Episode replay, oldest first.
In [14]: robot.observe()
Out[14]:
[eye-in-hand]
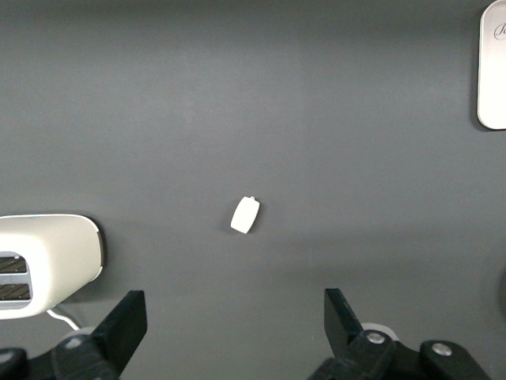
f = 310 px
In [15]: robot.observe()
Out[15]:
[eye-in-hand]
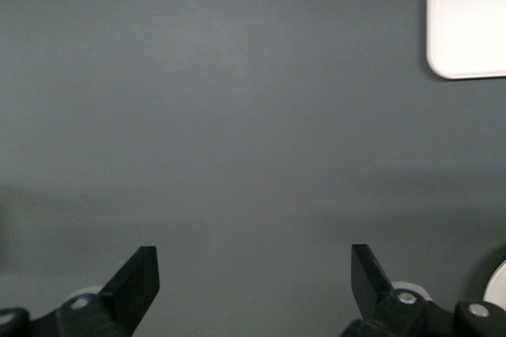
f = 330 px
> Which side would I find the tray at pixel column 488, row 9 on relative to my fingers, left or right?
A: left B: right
B
